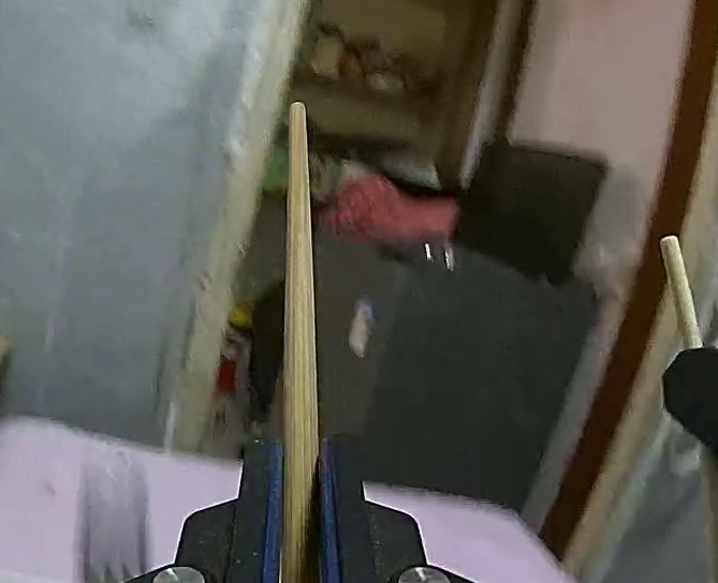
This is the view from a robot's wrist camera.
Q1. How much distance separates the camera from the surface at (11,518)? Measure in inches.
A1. 14.8

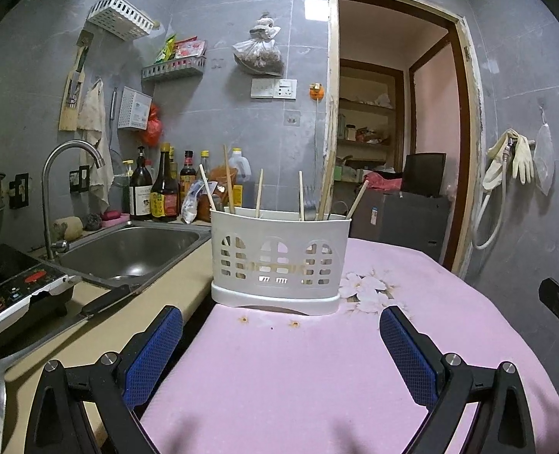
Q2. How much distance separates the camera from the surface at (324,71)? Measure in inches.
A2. 30.2

